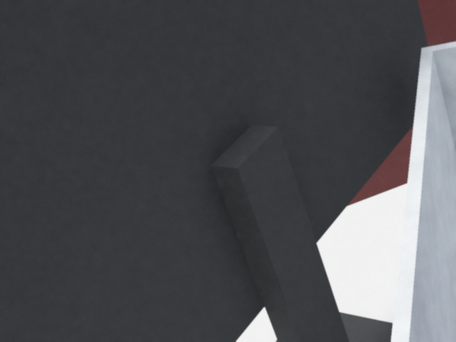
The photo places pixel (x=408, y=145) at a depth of two hundred eighty-nine centimetres.
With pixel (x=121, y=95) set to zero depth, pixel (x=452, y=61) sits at twenty-five centimetres.
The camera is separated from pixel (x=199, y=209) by sixty-nine centimetres.
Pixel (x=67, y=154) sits fifty-nine centimetres from the camera.
